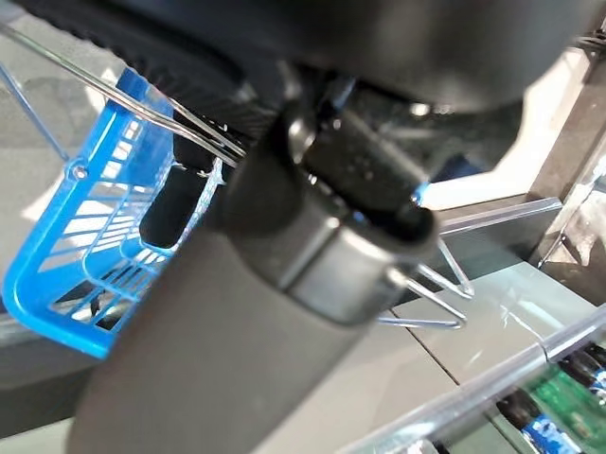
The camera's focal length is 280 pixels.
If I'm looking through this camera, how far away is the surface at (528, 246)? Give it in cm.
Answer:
127.8
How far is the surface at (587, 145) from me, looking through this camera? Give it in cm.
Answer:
104.1
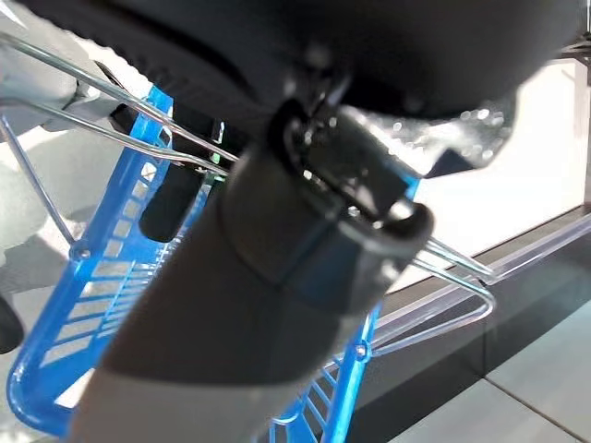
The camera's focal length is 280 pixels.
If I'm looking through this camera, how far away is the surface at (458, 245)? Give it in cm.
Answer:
85.1
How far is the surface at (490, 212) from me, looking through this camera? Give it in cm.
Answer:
88.4
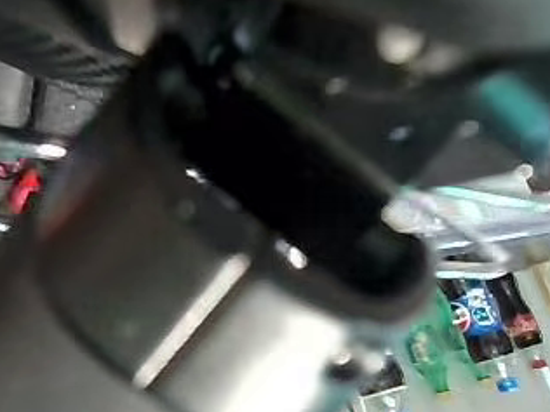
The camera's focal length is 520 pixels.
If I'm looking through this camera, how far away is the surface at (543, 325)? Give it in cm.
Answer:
126.4
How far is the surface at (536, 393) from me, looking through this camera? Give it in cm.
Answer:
116.0
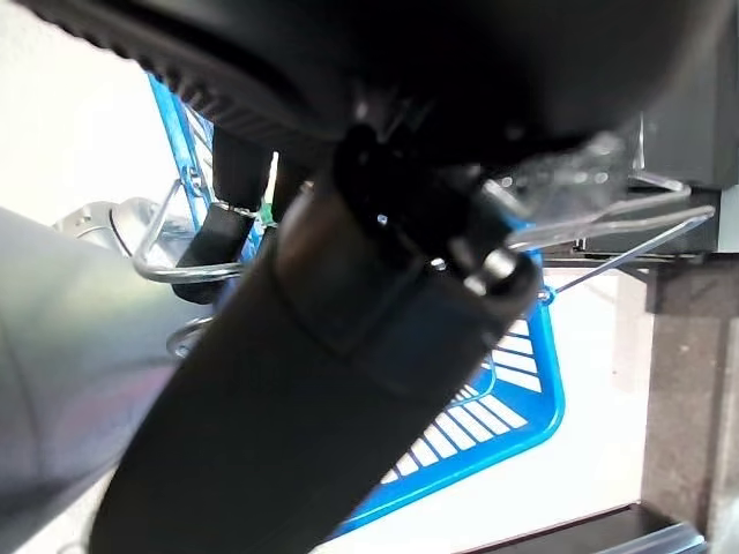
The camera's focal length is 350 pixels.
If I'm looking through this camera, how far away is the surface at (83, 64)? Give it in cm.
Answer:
44.5
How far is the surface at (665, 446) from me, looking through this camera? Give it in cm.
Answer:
72.7
